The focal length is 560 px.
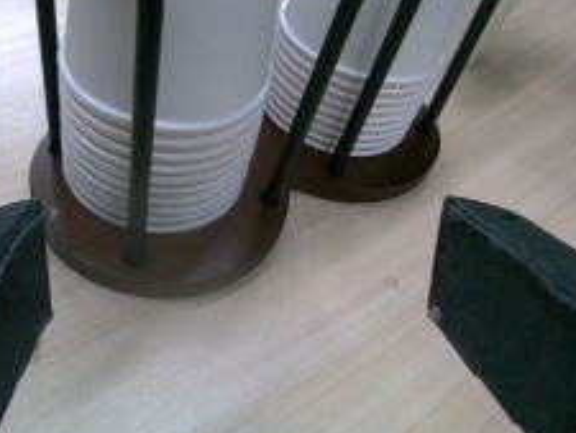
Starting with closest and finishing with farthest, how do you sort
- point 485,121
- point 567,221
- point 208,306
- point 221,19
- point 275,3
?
point 221,19 < point 275,3 < point 208,306 < point 567,221 < point 485,121

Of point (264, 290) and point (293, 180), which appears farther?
point (293, 180)

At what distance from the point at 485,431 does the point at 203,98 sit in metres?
0.146

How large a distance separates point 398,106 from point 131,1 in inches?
5.34

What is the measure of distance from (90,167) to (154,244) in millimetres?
37

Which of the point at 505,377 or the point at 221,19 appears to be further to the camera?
the point at 221,19

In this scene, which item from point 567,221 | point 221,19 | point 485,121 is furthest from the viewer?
point 485,121

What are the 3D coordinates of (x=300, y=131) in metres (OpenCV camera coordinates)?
(0.004, -0.030, 0.202)

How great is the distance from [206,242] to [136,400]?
0.063 meters

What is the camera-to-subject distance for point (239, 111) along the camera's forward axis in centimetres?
18.1

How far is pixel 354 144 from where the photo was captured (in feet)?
0.789

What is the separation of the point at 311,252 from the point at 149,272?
2.79 inches

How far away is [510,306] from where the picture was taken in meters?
0.088

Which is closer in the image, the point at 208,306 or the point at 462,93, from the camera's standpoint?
the point at 208,306

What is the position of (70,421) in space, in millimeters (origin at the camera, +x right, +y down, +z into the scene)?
(-67, 63, 164)

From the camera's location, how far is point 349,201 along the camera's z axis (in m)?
0.257

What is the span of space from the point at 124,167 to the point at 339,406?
107 mm

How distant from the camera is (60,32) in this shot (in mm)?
294

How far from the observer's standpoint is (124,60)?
154mm

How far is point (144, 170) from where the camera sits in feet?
0.529

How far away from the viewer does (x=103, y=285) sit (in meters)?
0.195

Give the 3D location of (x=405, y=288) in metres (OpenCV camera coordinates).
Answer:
(0.046, 0.028, 0.236)

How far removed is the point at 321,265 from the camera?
0.759 ft
